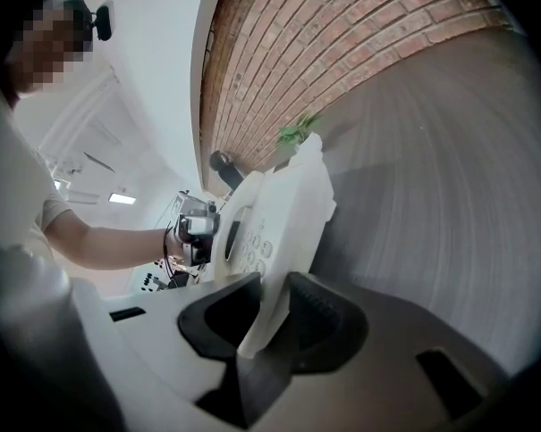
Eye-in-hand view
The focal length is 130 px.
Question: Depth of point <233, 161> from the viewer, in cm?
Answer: 143.0

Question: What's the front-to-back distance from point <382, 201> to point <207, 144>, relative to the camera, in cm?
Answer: 126.2

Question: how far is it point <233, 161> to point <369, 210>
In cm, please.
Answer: 154.4

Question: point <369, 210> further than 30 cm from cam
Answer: no

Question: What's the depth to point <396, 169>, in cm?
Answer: 10.0

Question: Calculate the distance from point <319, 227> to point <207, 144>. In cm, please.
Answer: 168.5

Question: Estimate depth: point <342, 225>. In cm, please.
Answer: 12.7

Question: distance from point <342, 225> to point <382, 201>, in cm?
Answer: 4.4

